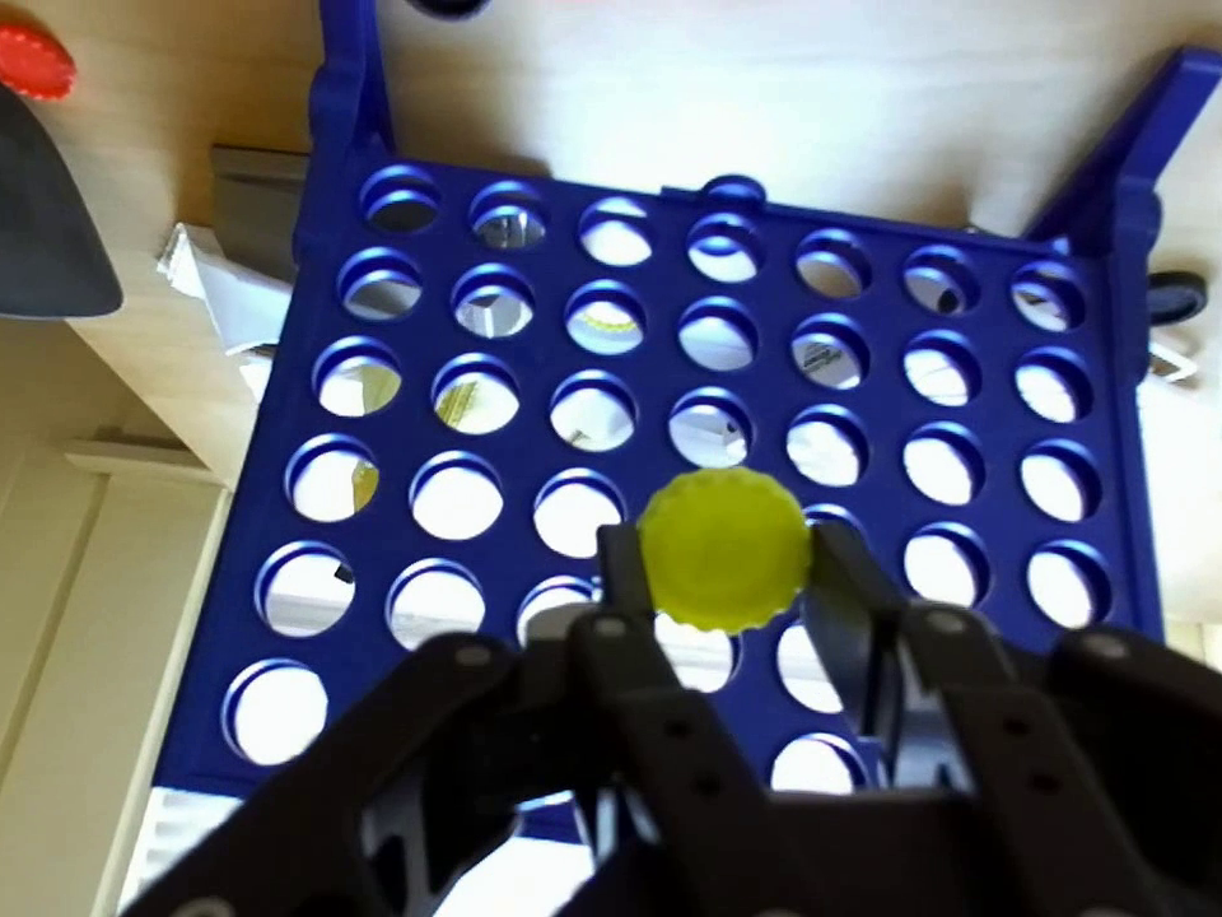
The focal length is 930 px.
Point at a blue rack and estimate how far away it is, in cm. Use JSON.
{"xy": [484, 237], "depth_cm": 29.6}
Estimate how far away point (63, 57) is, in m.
0.35
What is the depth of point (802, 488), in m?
0.26
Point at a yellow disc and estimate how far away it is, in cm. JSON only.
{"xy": [722, 524], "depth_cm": 16.3}
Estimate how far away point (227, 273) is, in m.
0.42
